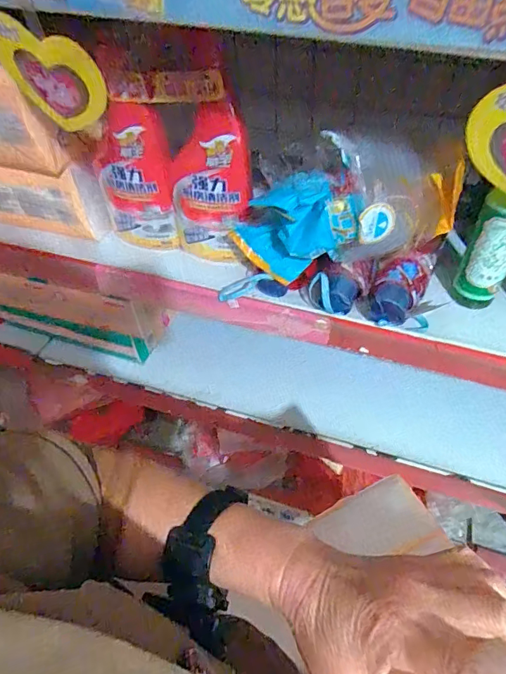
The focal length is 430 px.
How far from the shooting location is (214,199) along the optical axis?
0.481 m

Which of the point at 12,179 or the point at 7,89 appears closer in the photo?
the point at 7,89

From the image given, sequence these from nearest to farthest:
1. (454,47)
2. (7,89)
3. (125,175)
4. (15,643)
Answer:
(15,643), (454,47), (7,89), (125,175)

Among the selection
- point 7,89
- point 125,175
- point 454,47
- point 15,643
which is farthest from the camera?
point 125,175

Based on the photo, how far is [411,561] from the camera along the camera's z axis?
0.273 meters

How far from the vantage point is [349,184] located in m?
0.399

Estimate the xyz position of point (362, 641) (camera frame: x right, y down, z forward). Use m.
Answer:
(0.062, 0.169, 0.237)

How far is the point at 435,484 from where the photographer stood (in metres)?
0.641

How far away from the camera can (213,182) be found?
1.526 feet

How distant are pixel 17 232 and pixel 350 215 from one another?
0.461 meters

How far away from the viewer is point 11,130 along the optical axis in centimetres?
46.1

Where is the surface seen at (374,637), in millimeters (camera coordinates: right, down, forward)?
(67, 164, 231)

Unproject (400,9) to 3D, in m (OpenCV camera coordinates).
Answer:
(0.085, -0.186, 0.238)

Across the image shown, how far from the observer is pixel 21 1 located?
32.0 centimetres

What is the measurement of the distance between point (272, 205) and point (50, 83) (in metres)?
0.190

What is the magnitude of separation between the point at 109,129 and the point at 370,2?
1.014 ft

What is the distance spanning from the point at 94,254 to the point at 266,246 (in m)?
0.261

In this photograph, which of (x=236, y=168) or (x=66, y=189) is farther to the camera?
(x=66, y=189)

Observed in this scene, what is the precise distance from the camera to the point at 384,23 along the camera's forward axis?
24.6 centimetres

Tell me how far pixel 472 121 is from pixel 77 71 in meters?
0.271

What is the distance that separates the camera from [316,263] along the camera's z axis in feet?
1.521

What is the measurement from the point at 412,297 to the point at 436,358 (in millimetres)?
69

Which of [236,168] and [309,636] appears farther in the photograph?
[236,168]
